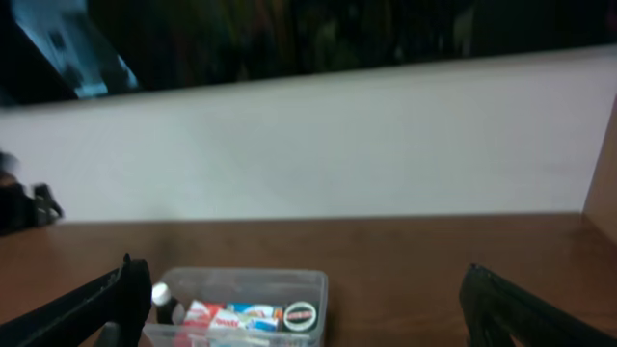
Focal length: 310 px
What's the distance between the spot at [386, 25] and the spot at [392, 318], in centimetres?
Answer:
60 centimetres.
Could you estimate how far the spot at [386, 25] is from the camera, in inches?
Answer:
27 inches.
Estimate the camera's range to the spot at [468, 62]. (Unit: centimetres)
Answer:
65 centimetres.
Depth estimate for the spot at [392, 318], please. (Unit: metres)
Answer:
0.57 metres.
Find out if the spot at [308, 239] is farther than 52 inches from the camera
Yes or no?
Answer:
No.
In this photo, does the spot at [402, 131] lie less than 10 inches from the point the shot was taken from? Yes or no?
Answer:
No.
